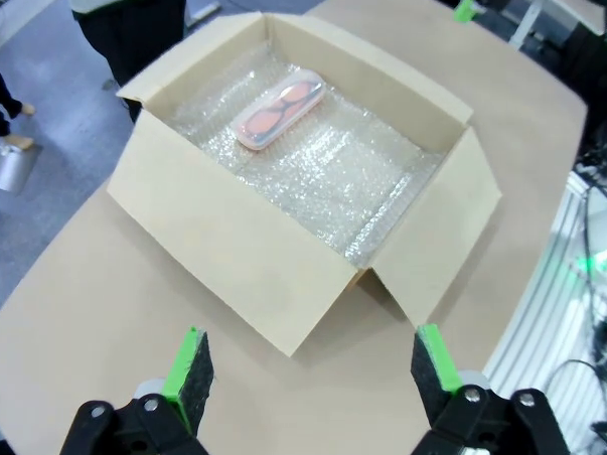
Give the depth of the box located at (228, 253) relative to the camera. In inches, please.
16.0
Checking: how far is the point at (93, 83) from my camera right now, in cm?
169.9
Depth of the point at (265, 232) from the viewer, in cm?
38.9
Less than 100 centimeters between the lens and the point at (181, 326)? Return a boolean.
true
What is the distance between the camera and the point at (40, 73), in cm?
173.3
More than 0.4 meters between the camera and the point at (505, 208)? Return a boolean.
true
